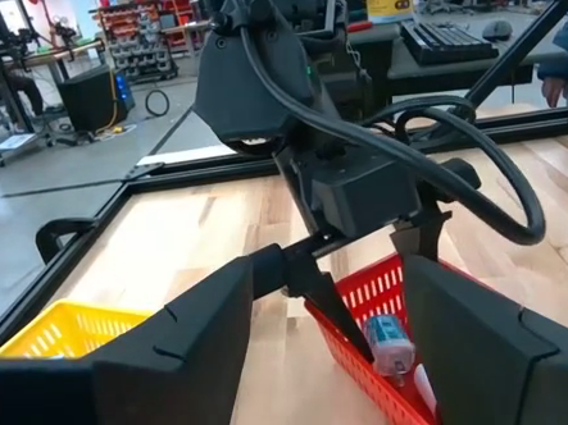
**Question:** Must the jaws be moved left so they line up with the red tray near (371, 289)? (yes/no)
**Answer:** no

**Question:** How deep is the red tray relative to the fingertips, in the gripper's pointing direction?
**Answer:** 189 millimetres

